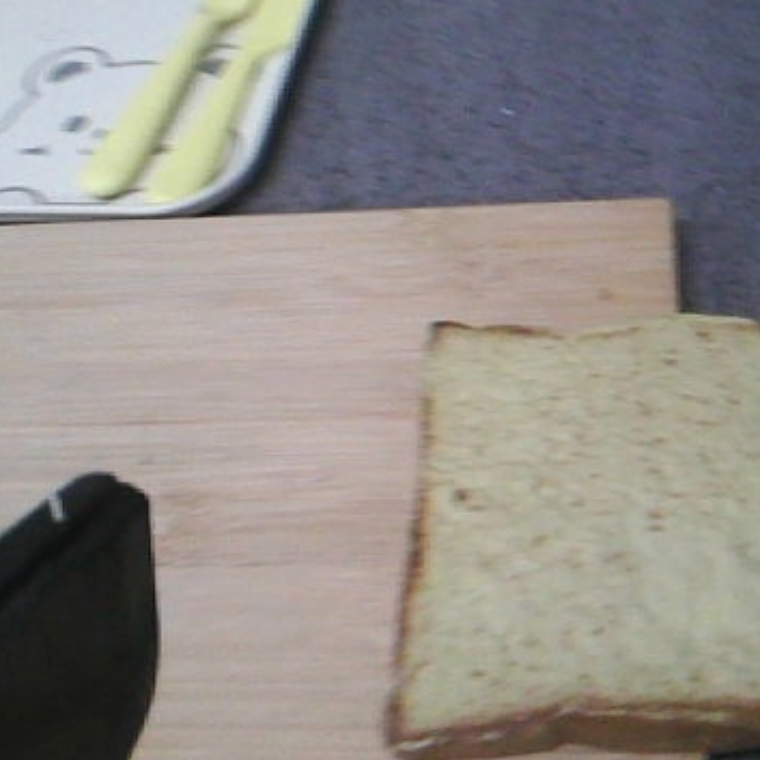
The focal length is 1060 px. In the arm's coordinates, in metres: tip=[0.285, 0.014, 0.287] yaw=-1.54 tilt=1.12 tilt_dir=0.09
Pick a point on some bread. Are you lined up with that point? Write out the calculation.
Bread: pixel (627, 511)
Where the gripper would land if lowered straight down: below the image
Error right in the image ≈ 0.018 m
Error up in the image ≈ 0.082 m
Image right, in the arm's axes = (cos(yaw), sin(yaw)) = (cos(-1.54), sin(-1.54)) = (0.031, -1.000)
Image up, in the arm's axes = (-sin(yaw), cos(yaw)) = (1.000, 0.031)
Move = error right × image right + error up × image up = 0.018 × (0.031, -1.000) + 0.082 × (1.000, 0.031) = (0.083, -0.015) m
Goal = tip + move = (0.285, 0.014) + (0.083, -0.015) = (0.368, -0.001) m
Length of the move = √(0.083² + (-0.015)²) = 0.084 m
Lined up (within 0.02 m)? 0.084 ≥ 0.02, so no
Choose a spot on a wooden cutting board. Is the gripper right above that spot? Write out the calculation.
Wooden cutting board: pixel (224, 362)
Where the gripper would land if lowered straight down: below the image
Error right in the image ≈ -0.102 m
Error up in the image ≈ 0.148 m
Image right, in the arm's axes = (cos(yaw), sin(yaw)) = (cos(-1.54), sin(-1.54)) = (0.031, -1.000)
Image up, in the arm's axes = (-sin(yaw), cos(yaw)) = (1.000, 0.031)
Move = error right × image right + error up × image up = -0.102 × (0.031, -1.000) + 0.148 × (1.000, 0.031) = (0.145, 0.107) m
Goal = tip + move = (0.285, 0.014) + (0.145, 0.107) = (0.430, 0.121) m
Length of the move = √(0.145² + 0.107²) = 0.180 m
Lined up (within 0.02 m)? 0.180 ≥ 0.02, so no
